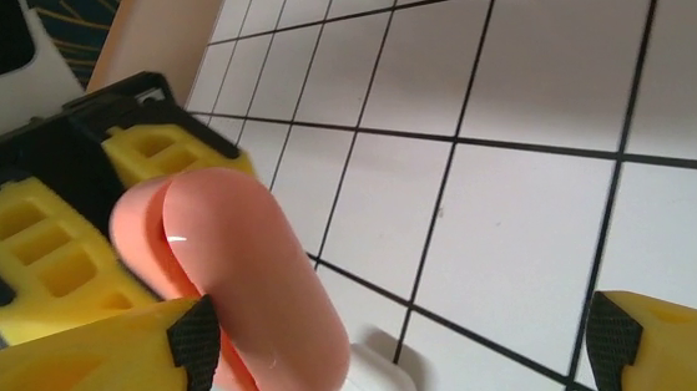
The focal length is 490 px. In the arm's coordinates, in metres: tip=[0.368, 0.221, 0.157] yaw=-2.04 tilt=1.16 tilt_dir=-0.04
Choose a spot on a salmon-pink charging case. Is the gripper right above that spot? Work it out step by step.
Salmon-pink charging case: pixel (198, 233)
Spot straight below the gripper: (673, 365)
Offset right in the picture ~ -0.016 m
Offset up in the picture ~ 0.013 m
Picture right, in the arm's axes = (cos(yaw), sin(yaw)) = (cos(-2.04), sin(-2.04)) = (-0.452, -0.892)
Picture up, in the arm's axes = (-sin(yaw), cos(yaw)) = (0.892, -0.452)
Move = offset right * picture right + offset up * picture up = -0.016 * (-0.452, -0.892) + 0.013 * (0.892, -0.452) = (0.019, 0.008) m
New position = tip + move = (0.368, 0.221) + (0.019, 0.008) = (0.387, 0.229) m
Distance to move = sqrt(0.019**2 + 0.008**2) = 0.021 m
Lined up (within 0.02 m)? 0.021 >= 0.02, so no
